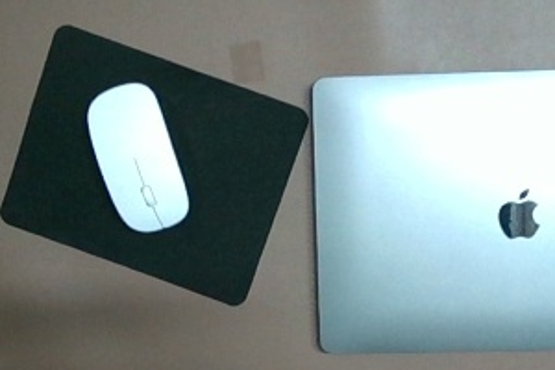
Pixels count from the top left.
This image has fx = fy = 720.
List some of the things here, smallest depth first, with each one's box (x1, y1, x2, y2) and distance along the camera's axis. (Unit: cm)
white computer mouse: [87, 83, 189, 233]; 53.2 cm
black mouse pad: [0, 26, 309, 305]; 54.9 cm

